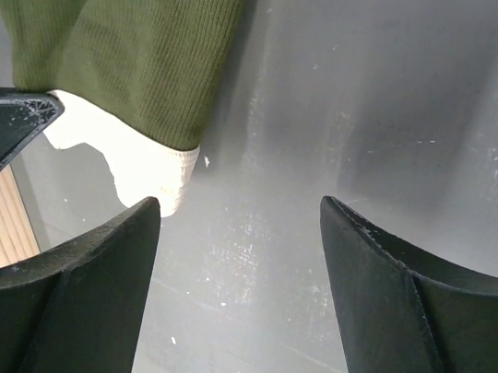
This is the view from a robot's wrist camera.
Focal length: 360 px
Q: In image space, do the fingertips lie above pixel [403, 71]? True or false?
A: false
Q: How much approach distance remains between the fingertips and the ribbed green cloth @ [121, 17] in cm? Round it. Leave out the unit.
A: 7
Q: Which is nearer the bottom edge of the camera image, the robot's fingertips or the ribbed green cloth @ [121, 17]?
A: the robot's fingertips
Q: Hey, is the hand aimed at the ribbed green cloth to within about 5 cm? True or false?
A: false
